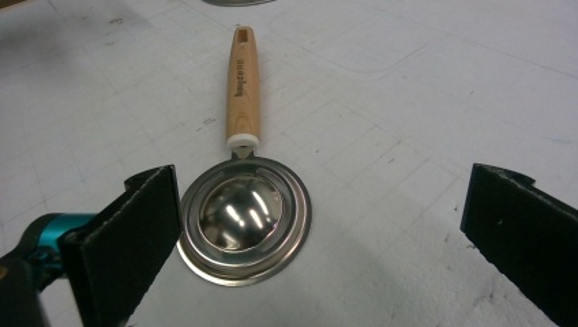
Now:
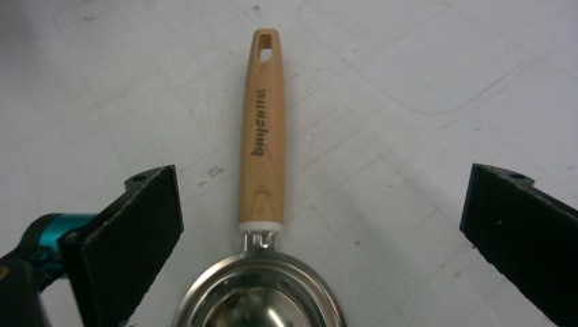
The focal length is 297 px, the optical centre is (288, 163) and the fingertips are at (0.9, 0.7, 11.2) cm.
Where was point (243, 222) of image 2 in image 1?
[229, 138]
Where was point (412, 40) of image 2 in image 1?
[355, 32]
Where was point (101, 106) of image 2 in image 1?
[120, 93]
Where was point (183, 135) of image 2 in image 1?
[183, 103]
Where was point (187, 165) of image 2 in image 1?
[187, 120]
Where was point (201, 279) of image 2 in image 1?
[196, 178]
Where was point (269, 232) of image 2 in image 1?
[249, 147]
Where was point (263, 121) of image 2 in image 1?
[242, 77]
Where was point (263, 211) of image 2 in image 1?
[243, 127]
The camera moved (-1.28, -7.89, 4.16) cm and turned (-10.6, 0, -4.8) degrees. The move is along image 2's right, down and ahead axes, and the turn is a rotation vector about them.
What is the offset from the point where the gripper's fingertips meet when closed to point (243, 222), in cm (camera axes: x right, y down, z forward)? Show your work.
Match in image 1: (229, 138)
Lens distortion: small
Without the rotation = (229, 138) rotated by (10.6, 0, 4.8) degrees = (232, 76)
Disparity in y = 76 - 222 = -146 px
Pixels from centre = 76 - 163 = -87 px
Depth = (focal length * move down - pixels from centre * move ahead) / disparity = (297 * (-7.89) - (-87) * 4.16) / (-146) = (-2343.33 - (-361.92)) / (-146) = -1981.41 / (-146) = 13.6 cm
Right of the camera = (x - centre x) * depth / focal length = (243 - 288) * 13.6 / 297 = -2.1 cm
Down from the camera = (y - centre y) * depth / focal length = (222 - 163) * 13.6 / 297 = 2.7 cm
Offset = (right, down, depth) - fingertips = (-2.1, 2.7, 13.6) - (0.9, 0.7, 11.2) = (-3.0, 2.0, 2.4) cm
Would closing now pinch that exact spot? no
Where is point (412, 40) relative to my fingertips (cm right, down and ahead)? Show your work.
Match in image 1: (355, 32)
Lens distortion: small
Without the rotation = (355, 32) rotated by (10.6, 0, 4.8) degrees = (376, -33)
Disparity in y = -33 - 40 = -73 px
Pixels from centre = -33 - 163 = -196 px
Depth = (focal length * move down - pixels from centre * move ahead) / disparity = (297 * (-7.89) - (-196) * 4.16) / (-73) = (-2343.33 - (-815.36)) / (-73) = -1527.97 / (-73) = 20.9 cm
Right of the camera = (x - centre x) * depth / focal length = (412 - 288) * 20.9 / 297 = 8.7 cm
Down from the camera = (y - centre y) * depth / focal length = (40 - 163) * 20.9 / 297 = -8.7 cm
Offset = (right, down, depth) - fingertips = (8.7, -8.7, 20.9) - (0.9, 0.7, 11.2) = (7.8, -9.4, 9.7) cm
Would closing now pinch that exact spot? no
